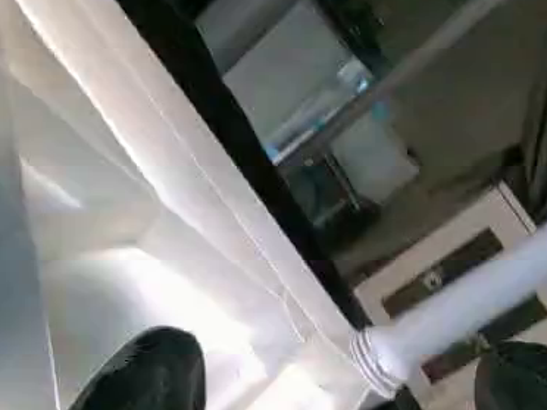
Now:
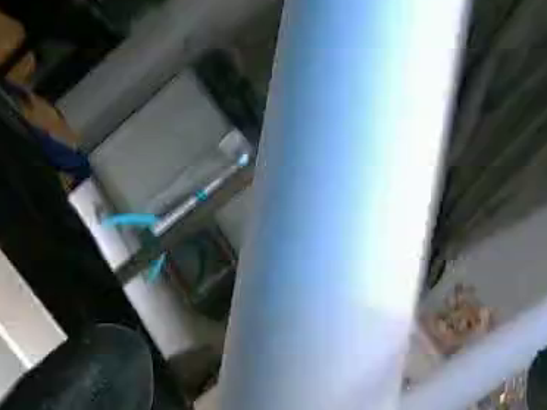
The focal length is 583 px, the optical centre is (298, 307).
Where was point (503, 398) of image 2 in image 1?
out of view
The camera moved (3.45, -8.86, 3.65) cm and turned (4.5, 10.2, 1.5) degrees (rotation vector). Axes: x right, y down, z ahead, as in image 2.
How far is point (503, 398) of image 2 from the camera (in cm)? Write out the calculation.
Same point in image 1: out of view, so can't triangulate
Depth ≈ 170.2 cm
